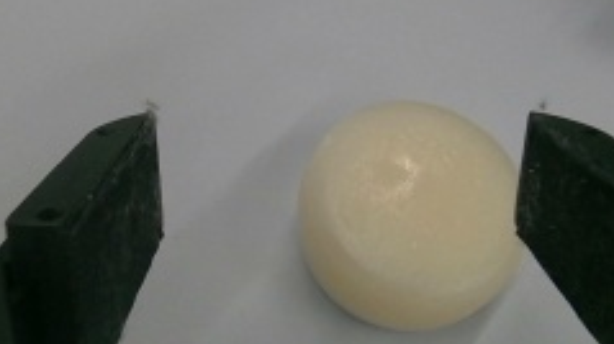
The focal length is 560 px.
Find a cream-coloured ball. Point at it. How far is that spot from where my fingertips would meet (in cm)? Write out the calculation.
Where the fingertips would meet: at (330, 155), depth ≈ 11.4 cm
Cream-coloured ball: at (409, 180), depth ≈ 15.7 cm
Forward = object depth − fingertip depth = 15.7 − 11.4 = 4.3 cm
Right of the fingertips ≈ 2.6 cm
Down from the fingertips ≈ 1.0 cm
Total distance = √(forward² + right² + down²) = √(4.3² + 2.6² + 1.0²) = 5.1 cm
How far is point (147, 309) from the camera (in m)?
0.168
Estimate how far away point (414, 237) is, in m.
0.148
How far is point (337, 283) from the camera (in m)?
0.152
